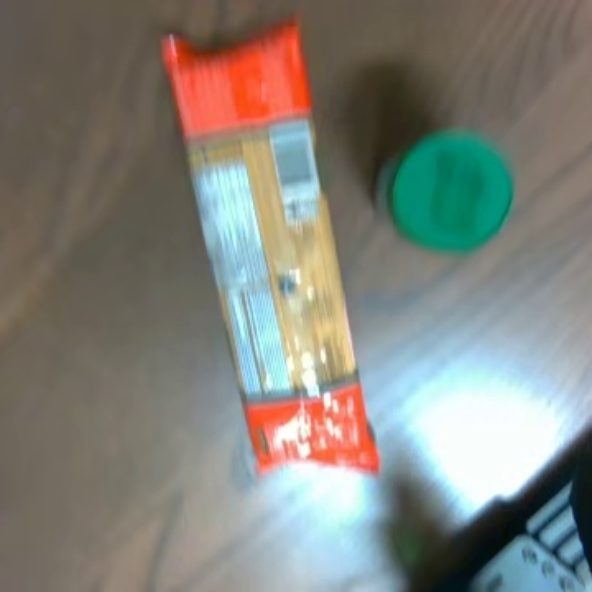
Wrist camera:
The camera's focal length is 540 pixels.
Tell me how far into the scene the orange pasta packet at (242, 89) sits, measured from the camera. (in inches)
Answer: I'd say 13.1 in.
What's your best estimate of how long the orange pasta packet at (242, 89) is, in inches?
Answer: around 11.0 in
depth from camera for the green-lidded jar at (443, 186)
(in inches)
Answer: I'd estimate 11.2 in.
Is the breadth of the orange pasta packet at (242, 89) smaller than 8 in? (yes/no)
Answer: Yes
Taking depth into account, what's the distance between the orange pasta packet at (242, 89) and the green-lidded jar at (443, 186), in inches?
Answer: Around 5.5 in, point to point.
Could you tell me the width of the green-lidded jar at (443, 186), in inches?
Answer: roughly 2.6 in
